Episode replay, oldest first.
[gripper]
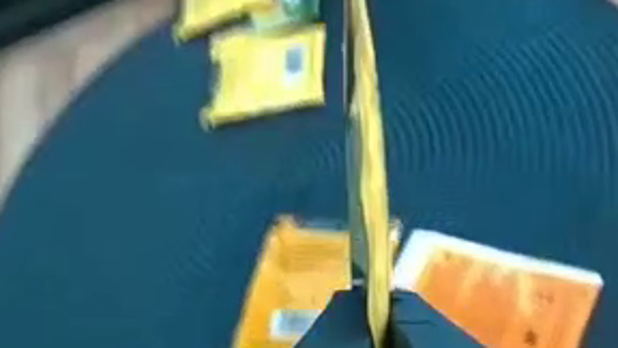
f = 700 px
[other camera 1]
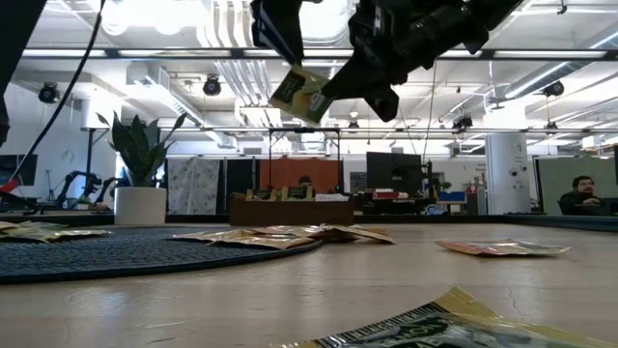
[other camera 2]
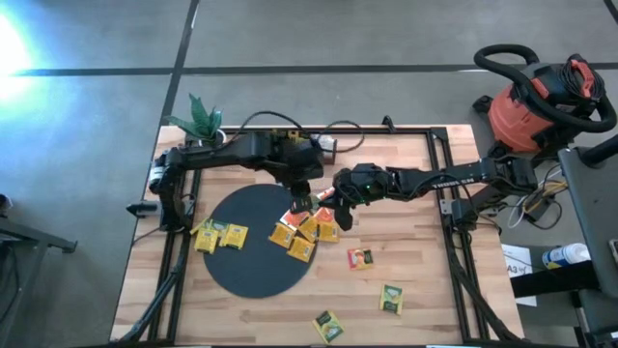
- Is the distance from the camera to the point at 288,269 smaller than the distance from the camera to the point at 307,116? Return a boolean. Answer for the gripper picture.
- True
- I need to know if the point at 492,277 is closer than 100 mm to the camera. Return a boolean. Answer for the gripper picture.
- False
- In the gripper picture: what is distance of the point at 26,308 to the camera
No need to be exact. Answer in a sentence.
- The point at 26,308 appears at a camera distance of 374 mm.
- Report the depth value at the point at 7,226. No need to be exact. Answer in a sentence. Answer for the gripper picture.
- The camera's distance to the point at 7,226 comes out to 421 mm.
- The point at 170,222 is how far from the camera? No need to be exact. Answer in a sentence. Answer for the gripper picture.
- The point at 170,222 has a depth from the camera of 376 mm.
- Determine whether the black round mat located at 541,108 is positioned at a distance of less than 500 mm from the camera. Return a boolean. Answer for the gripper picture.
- True
